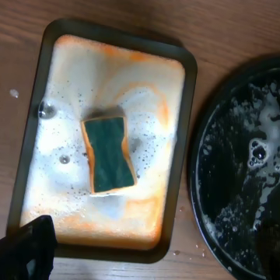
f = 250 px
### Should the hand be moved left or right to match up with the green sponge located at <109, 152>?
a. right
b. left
b. left

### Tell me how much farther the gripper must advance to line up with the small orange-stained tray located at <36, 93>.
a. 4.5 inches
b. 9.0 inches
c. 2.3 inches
b. 9.0 inches

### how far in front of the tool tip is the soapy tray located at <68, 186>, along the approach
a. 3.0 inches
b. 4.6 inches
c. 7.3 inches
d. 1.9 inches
c. 7.3 inches

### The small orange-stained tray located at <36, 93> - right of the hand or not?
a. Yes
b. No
b. No

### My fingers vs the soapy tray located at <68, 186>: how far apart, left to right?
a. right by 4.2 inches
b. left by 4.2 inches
b. left by 4.2 inches

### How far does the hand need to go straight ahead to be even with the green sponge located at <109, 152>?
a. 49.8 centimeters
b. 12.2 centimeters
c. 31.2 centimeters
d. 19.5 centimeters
d. 19.5 centimeters

